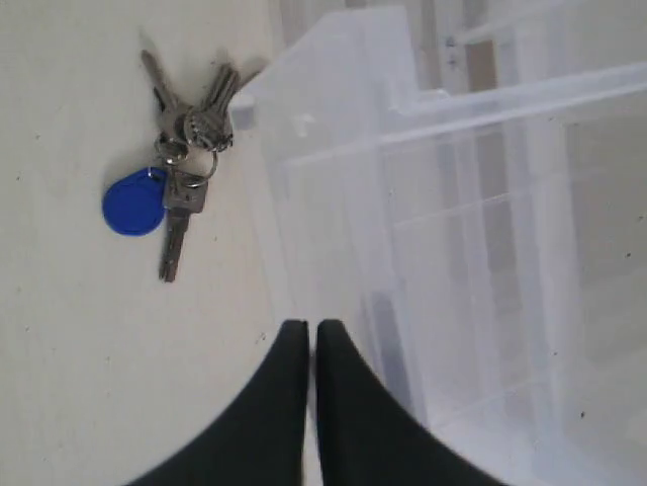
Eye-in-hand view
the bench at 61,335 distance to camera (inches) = 9.7
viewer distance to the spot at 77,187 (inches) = 9.8
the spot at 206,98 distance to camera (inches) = 10.9
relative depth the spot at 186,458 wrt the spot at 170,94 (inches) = -8.0
